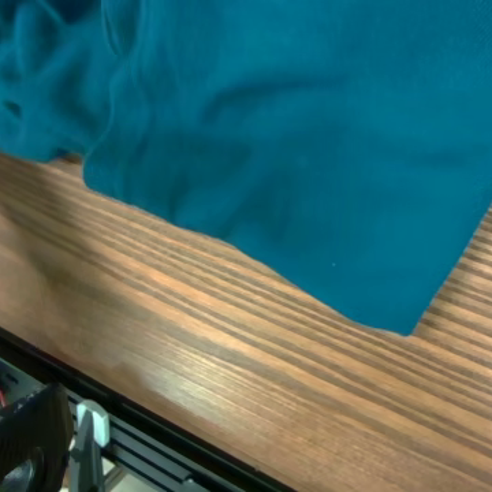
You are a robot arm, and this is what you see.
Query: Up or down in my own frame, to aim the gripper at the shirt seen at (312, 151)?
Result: up
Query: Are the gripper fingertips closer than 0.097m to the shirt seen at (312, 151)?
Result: no
